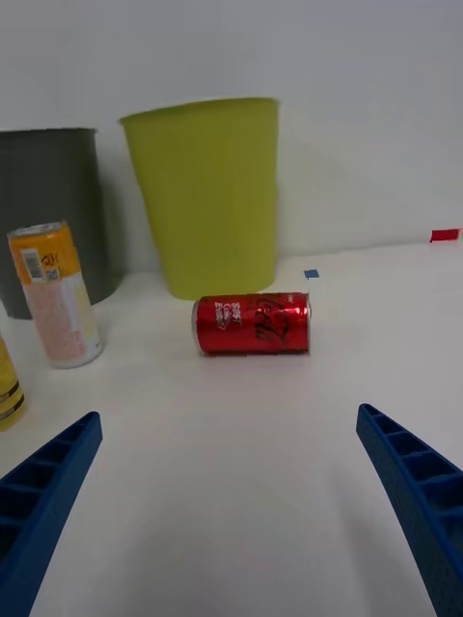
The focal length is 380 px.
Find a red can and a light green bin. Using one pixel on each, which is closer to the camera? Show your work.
Red can: at (253, 322), depth ≈ 32.7 cm
Light green bin: at (207, 194), depth ≈ 43.4 cm
Depths: 32.7 < 43.4
Answer: red can
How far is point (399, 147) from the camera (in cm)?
58.0
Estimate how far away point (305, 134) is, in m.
0.575
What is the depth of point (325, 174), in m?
0.599
